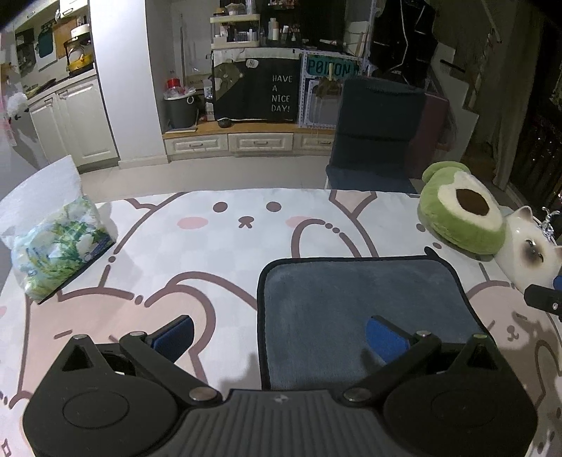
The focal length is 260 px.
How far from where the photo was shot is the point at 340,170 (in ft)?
3.55

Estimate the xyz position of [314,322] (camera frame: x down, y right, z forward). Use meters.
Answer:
(0.073, 0.038, 0.286)

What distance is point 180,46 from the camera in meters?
1.46

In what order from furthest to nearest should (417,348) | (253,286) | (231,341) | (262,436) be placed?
(253,286) > (231,341) > (417,348) > (262,436)

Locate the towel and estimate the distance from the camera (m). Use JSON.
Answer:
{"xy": [361, 309], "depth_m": 0.301}

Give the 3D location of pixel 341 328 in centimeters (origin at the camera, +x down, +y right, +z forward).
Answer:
(8.0, 6.9, 28.3)

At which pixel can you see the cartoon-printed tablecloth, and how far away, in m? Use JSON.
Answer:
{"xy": [210, 253], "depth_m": 0.358}

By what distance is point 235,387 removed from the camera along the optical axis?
24.7 centimetres

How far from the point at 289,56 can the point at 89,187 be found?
72.20 inches

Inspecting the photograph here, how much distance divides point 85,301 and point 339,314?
13.53 inches

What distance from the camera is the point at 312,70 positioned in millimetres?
1427

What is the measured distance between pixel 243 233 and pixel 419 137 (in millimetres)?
1773

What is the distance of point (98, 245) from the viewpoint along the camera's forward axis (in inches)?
13.04

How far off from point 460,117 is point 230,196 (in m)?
2.26

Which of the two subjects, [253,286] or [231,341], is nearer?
[231,341]

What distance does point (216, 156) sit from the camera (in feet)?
6.24

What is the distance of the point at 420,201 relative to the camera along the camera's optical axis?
0.40m

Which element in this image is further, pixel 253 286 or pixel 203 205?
pixel 203 205

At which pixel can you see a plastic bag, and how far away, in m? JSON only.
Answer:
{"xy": [56, 249], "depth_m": 0.279}

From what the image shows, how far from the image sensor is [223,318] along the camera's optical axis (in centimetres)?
29.8
